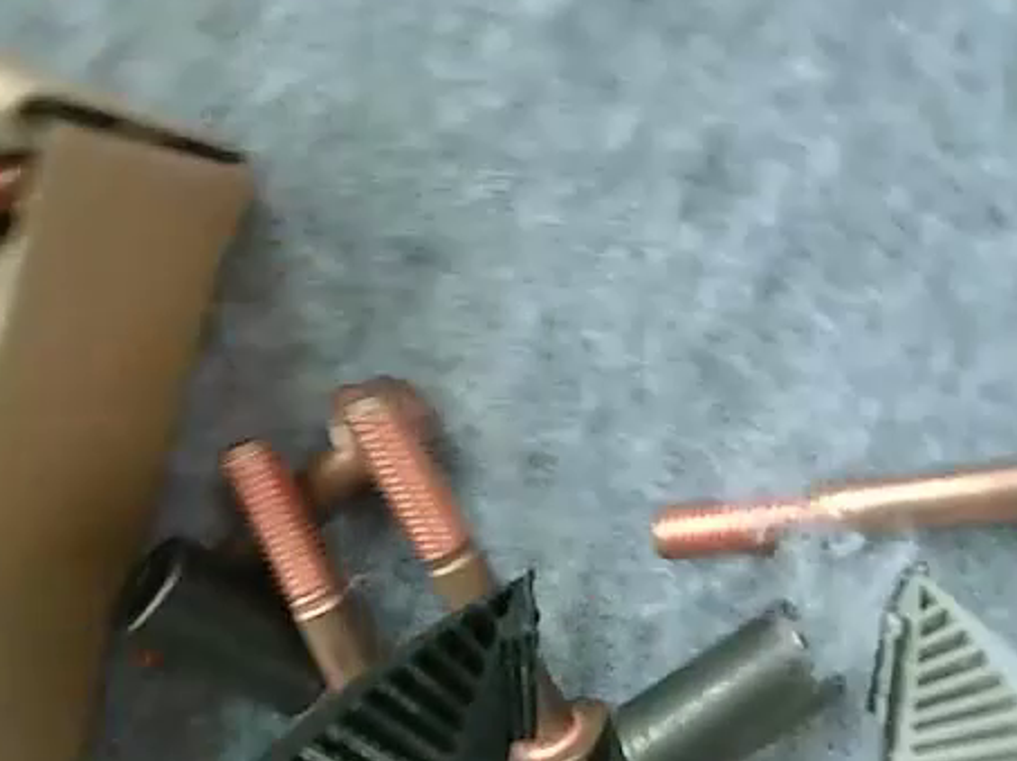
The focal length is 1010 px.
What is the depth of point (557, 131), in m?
0.17
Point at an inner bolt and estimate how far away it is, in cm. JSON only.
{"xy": [427, 521], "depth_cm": 15.8}
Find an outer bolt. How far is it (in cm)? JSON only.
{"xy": [286, 544], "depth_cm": 16.5}
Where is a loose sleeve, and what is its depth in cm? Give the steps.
Location: (728, 703)
Endpoints: (685, 667), (744, 757)
Apparent size = √((744 − 685)² + (757 − 667)²) = 108 px
Real size ≈ 1.7 cm
Depth = focal length × real size / apparent size = 1010 × 1.7 / 108 = 15.9 cm
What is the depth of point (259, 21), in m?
0.17
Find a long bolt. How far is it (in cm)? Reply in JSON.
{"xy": [910, 501], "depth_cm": 15.8}
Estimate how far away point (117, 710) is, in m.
0.20
